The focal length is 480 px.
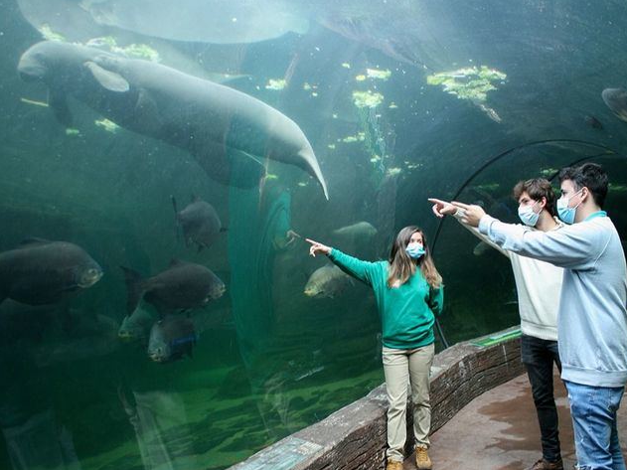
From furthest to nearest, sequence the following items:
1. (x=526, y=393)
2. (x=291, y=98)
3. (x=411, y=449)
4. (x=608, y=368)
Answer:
(x=291, y=98) → (x=526, y=393) → (x=411, y=449) → (x=608, y=368)

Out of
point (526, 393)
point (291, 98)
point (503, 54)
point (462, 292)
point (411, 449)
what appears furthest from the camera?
point (462, 292)

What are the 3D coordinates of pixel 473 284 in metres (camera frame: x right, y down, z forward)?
(4.10, 1.27, 12.40)

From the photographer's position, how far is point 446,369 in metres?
4.47

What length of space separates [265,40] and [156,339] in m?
4.39

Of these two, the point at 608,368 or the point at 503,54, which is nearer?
the point at 608,368

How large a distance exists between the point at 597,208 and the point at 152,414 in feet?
18.9

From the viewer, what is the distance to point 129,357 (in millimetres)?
5852

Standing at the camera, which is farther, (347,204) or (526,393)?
(347,204)

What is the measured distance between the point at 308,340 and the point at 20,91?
5821mm

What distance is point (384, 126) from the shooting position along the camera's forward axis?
886 cm

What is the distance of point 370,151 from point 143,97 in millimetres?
4488

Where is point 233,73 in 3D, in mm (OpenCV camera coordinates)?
(-1146, -2306, 6904)

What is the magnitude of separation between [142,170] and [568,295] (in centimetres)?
582

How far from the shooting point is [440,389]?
4.31 meters

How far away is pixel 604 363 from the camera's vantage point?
6.33ft

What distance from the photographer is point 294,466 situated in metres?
2.75

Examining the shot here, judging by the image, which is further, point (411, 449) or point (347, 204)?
point (347, 204)

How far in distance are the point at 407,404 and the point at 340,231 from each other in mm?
5458

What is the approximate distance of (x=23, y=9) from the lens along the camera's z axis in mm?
5406

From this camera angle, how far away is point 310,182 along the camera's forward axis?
7.92 metres

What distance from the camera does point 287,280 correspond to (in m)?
8.00

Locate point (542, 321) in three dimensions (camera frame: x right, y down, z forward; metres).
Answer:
(1.32, 0.50, 2.80)
